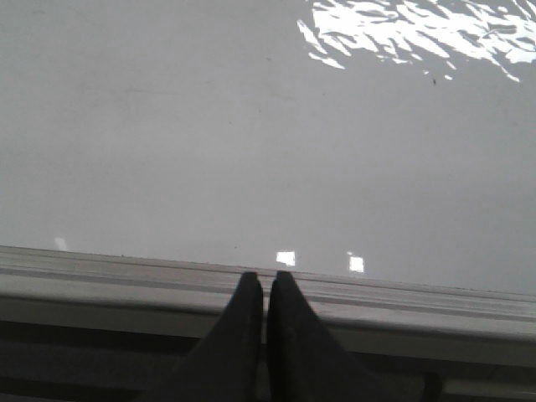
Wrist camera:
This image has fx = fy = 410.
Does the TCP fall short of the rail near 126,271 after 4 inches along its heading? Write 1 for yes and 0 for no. 0
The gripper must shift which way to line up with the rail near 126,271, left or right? left
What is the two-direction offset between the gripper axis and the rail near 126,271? left 2.3 inches, down 0.9 inches
